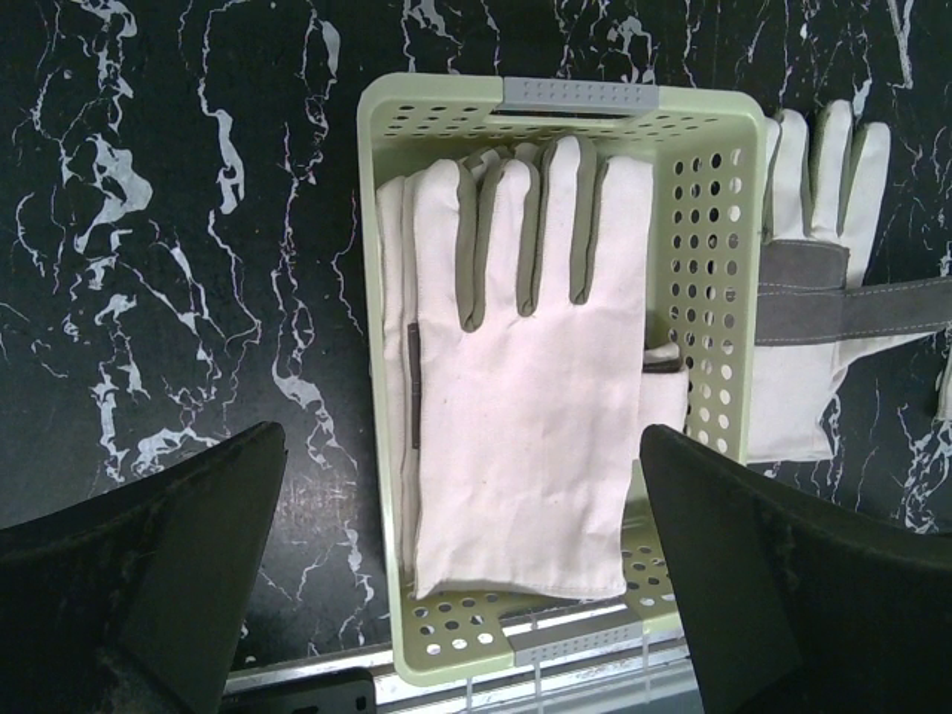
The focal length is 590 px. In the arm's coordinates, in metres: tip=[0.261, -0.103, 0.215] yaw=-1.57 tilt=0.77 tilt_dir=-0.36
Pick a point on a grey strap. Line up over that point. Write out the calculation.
Grey strap: at (908, 308)
Where the gripper would land: (378, 363)
Gap right in the picture ≈ 0.377 m
Gap up in the picture ≈ 0.017 m
Picture right, in the arm's axes = (cos(yaw), sin(yaw)) = (cos(-1.57), sin(-1.57)) = (0.001, -1.000)
Picture up, in the arm's axes = (-sin(yaw), cos(yaw)) = (1.000, 0.001)
Move = gap right × picture right + gap up × picture up = 0.377 × (0.001, -1.000) + 0.017 × (1.000, 0.001) = (0.017, -0.377) m
Target = tip + move = (0.261, -0.103) + (0.017, -0.377) = (0.278, -0.480) m
Distance to move = √(0.017² + (-0.377)²) = 0.377 m
Lined up before moving (within 0.02 m)? 0.377 ≥ 0.02, so no
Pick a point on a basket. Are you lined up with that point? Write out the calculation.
Basket: at (699, 134)
Where the gripper would land: (378, 363)
Gap right in the picture ≈ 0.185 m
Gap up in the picture ≈ 0.117 m
Picture right, in the arm's axes = (cos(yaw), sin(yaw)) = (cos(-1.57), sin(-1.57)) = (0.001, -1.000)
Picture up, in the arm's axes = (-sin(yaw), cos(yaw)) = (1.000, 0.001)
Move = gap right × picture right + gap up × picture up = 0.185 × (0.001, -1.000) + 0.117 × (1.000, 0.001) = (0.117, -0.185) m
Target = tip + move = (0.261, -0.103) + (0.117, -0.185) = (0.378, -0.288) m
Distance to move = √(0.117² + (-0.185)²) = 0.219 m
Lined up (within 0.02 m)? 0.219 ≥ 0.02, so no
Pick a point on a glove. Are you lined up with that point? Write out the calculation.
Glove: at (530, 320)
Where the gripper would land: (378, 363)
Gap right in the picture ≈ 0.093 m
Gap up in the picture ≈ 0.014 m
Picture right, in the arm's axes = (cos(yaw), sin(yaw)) = (cos(-1.57), sin(-1.57)) = (0.001, -1.000)
Picture up, in the arm's axes = (-sin(yaw), cos(yaw)) = (1.000, 0.001)
Move = gap right × picture right + gap up × picture up = 0.093 × (0.001, -1.000) + 0.014 × (1.000, 0.001) = (0.014, -0.093) m
Target = tip + move = (0.261, -0.103) + (0.014, -0.093) = (0.275, -0.196) m
Distance to move = √(0.014² + (-0.093)²) = 0.094 m
Lined up (within 0.02 m)? 0.094 ≥ 0.02, so no
